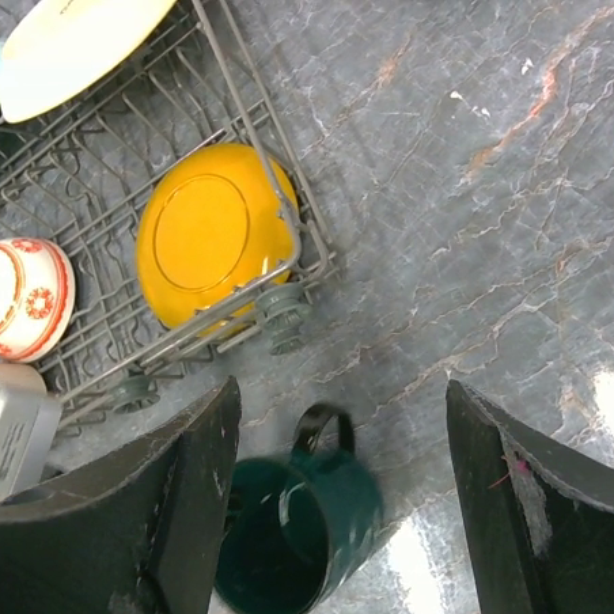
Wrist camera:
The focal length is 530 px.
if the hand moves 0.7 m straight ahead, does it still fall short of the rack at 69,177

No

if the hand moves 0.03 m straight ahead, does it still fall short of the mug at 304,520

Yes

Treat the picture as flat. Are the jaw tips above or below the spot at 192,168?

Below

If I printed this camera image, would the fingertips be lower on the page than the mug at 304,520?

No

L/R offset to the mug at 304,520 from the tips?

Left: 0.027 m

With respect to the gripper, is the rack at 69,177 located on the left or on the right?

Left

